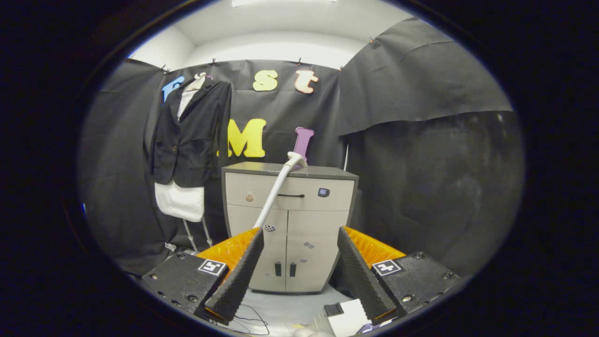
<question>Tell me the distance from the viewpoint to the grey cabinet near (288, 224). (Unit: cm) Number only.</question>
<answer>53.8</answer>
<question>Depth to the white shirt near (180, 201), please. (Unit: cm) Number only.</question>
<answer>49.3</answer>
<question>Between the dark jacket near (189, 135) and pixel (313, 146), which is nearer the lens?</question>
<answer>dark jacket near (189, 135)</answer>
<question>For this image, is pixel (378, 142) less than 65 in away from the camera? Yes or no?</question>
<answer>Yes</answer>
